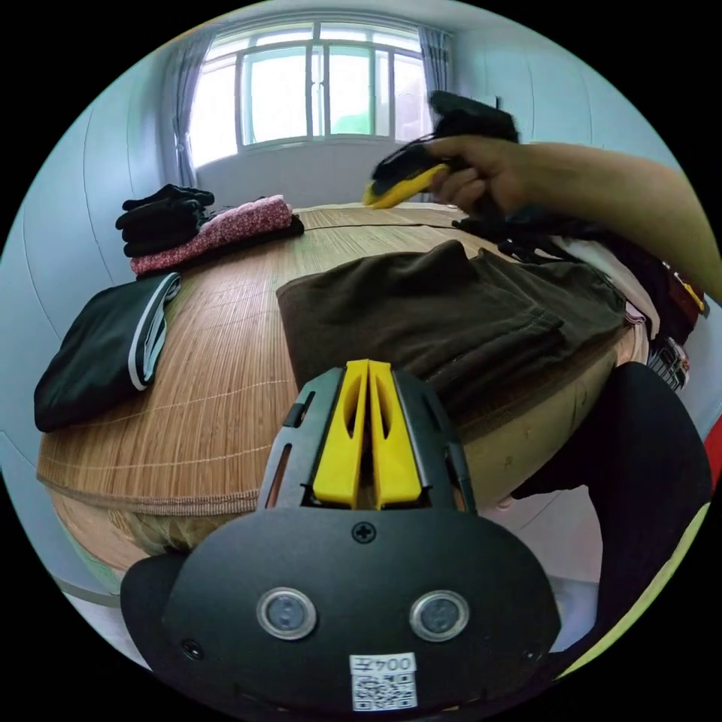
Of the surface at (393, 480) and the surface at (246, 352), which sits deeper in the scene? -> The surface at (246, 352).
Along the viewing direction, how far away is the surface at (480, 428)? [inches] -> 5.9 inches.
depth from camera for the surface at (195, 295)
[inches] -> 13.0 inches.
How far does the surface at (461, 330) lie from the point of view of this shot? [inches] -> 7.8 inches.
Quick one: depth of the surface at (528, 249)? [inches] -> 20.6 inches.
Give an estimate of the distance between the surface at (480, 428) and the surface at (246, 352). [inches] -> 9.5 inches.
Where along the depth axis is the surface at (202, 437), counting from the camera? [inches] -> 5.7 inches.
